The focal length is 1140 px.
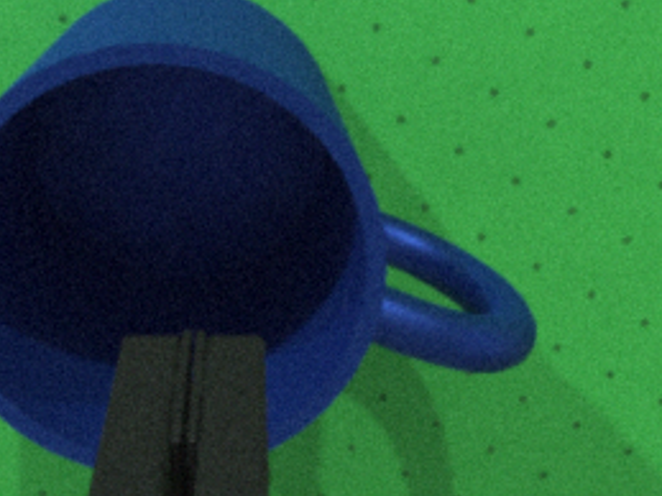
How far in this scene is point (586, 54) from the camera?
0.247 meters

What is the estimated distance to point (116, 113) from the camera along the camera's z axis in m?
0.239

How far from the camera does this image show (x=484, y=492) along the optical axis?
28.0 cm

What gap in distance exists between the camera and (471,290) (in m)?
0.220

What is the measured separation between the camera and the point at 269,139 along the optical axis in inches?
9.57

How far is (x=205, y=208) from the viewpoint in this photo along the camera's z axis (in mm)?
247
